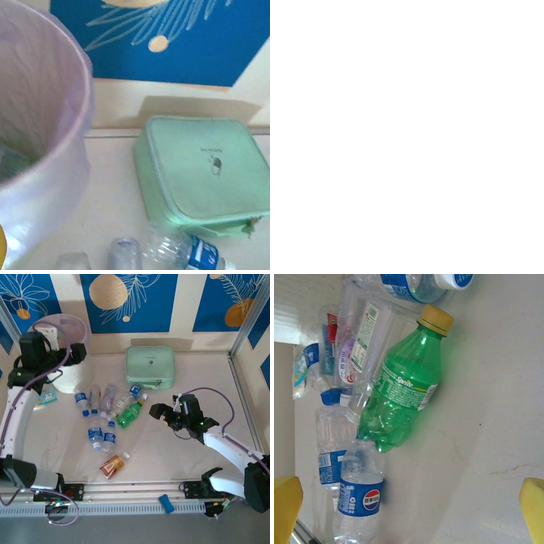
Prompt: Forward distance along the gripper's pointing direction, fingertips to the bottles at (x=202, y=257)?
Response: 231 mm

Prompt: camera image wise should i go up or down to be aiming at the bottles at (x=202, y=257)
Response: down

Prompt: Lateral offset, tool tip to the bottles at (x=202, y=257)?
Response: 101 mm right

